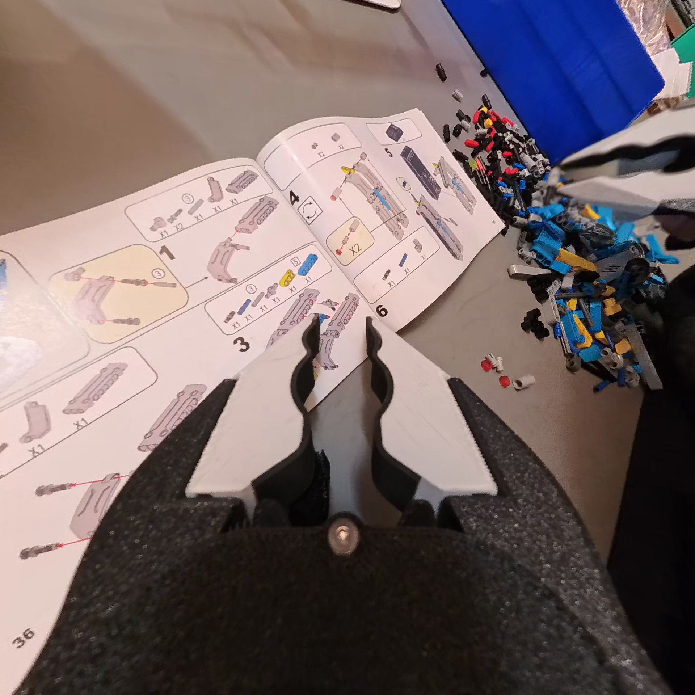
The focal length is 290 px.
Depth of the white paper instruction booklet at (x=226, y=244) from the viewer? 143 mm
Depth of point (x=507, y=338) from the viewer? 231 mm
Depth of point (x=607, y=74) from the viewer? 283 mm
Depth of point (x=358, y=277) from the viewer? 171 mm
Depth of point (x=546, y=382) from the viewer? 238 mm
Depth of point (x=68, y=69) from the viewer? 135 mm
